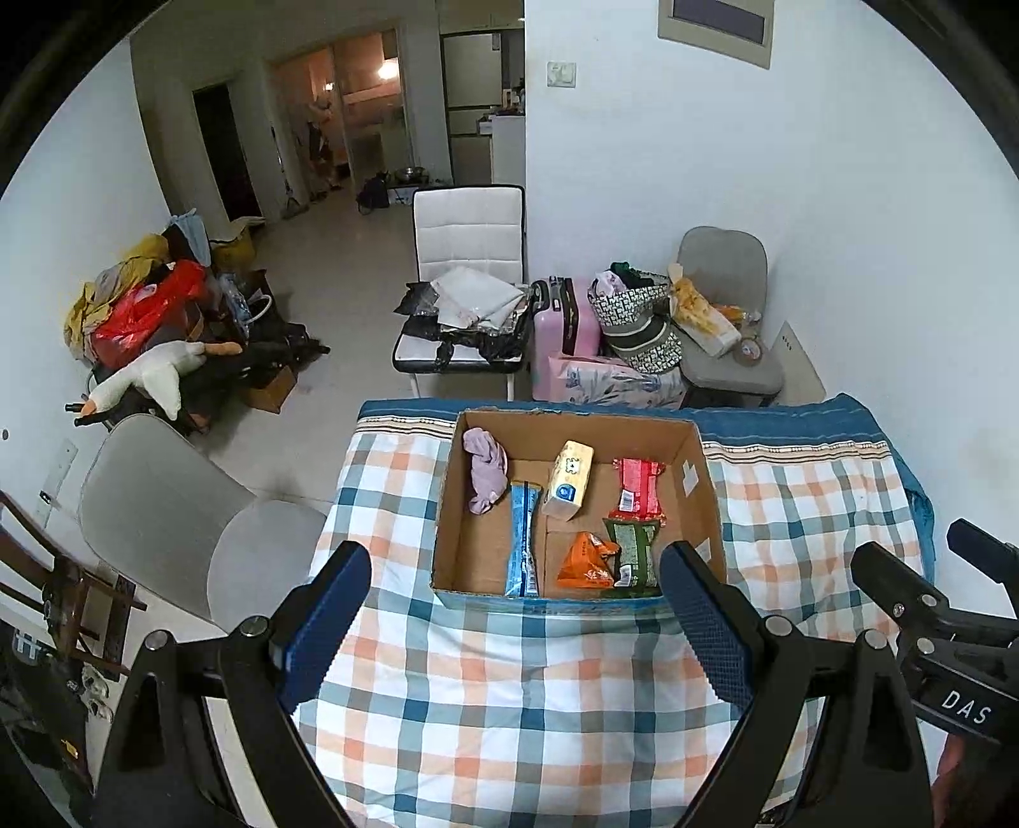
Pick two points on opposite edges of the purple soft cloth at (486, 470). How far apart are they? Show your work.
Actual size: about 10.8 cm
Opposite edges: (483, 429), (489, 509)
Size in the image = sqrt((489 - 483)^2 + (509 - 429)^2) = 80 px
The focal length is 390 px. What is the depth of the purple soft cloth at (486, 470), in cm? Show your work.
Depth = focal length * actual size / size in the image = 390 * 10.8 / 80 = 52.6 cm
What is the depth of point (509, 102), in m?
2.244
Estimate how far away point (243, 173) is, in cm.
268.2
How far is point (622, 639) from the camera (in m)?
0.411
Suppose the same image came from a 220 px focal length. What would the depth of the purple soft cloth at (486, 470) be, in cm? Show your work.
Depth = focal length * actual size / size in the image = 220 * 10.8 / 80 = 29.7 cm
